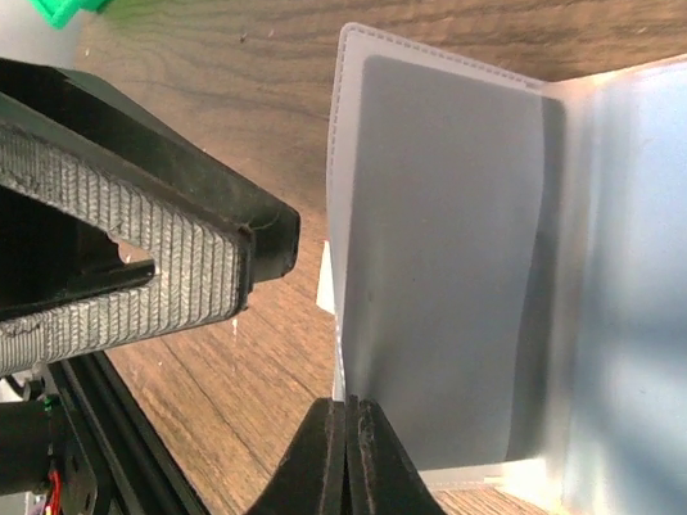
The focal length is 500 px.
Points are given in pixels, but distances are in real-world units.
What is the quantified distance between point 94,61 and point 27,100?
387 mm

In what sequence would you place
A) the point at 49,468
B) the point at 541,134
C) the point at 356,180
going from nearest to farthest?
the point at 356,180, the point at 541,134, the point at 49,468

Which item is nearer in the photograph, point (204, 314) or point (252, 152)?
point (204, 314)

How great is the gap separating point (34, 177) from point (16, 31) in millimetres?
579

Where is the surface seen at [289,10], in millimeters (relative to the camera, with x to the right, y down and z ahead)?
(-25, -112, 225)

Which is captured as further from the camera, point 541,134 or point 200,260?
point 541,134

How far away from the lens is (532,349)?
120 millimetres

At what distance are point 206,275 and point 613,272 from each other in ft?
0.291

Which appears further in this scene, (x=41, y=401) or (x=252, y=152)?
(x=41, y=401)

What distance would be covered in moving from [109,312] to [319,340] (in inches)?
4.19

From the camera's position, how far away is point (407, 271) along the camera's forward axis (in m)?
0.103

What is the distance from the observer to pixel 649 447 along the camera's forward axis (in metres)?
0.104

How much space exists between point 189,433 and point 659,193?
0.224m

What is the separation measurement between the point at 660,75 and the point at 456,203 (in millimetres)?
55

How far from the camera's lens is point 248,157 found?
23.6 centimetres

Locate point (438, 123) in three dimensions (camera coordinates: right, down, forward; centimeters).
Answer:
(2.0, -2.8, 10.6)

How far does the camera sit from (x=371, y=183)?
0.326 feet

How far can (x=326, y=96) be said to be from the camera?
0.198m

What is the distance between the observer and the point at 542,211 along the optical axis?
121 mm

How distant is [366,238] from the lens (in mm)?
99

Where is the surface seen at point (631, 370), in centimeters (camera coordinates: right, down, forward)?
(6.2, 2.4, 10.8)

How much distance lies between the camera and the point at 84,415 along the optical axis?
34.1 cm

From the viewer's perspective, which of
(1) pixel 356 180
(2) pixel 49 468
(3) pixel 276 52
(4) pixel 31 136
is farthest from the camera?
(2) pixel 49 468
